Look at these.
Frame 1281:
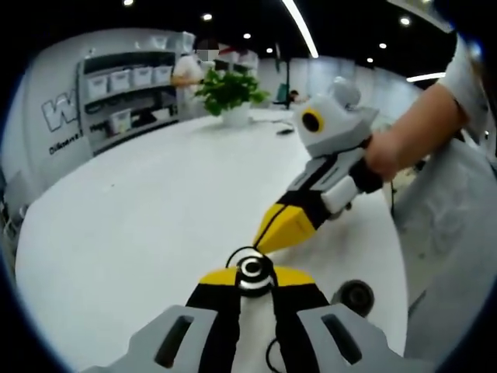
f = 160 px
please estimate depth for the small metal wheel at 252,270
0.14 m.
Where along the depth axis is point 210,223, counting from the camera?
0.21 m.
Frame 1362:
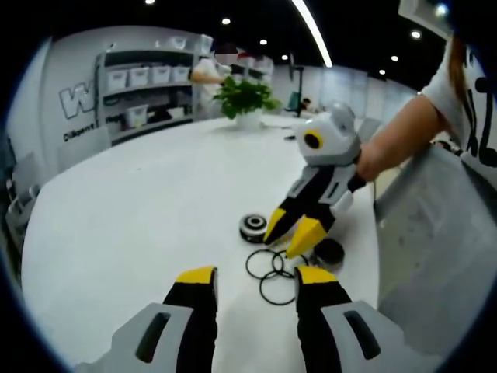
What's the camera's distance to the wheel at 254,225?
0.21 m.
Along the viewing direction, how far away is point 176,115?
2.24 m.
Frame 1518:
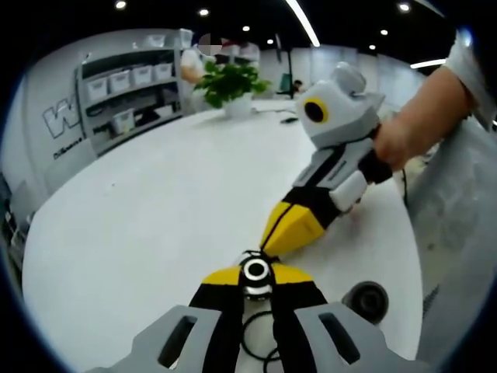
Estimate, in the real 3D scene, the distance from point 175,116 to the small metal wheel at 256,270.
2.61 m.
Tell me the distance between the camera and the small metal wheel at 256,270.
0.12 m.
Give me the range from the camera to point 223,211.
0.21 m.
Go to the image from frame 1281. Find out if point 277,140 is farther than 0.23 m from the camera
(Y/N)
Y.
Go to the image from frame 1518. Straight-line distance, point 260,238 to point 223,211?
0.07 m.
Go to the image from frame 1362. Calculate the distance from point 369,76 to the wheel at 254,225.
5.73 m.
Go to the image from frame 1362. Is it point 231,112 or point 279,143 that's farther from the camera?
Point 231,112.
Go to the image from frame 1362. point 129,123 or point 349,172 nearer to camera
Point 349,172.
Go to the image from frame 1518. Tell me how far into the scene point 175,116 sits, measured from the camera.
2.12 m.
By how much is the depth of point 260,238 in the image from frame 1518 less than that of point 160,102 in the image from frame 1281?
2.02 m.
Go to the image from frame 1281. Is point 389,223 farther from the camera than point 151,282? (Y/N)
Y.
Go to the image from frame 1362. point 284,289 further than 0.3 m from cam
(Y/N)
N.
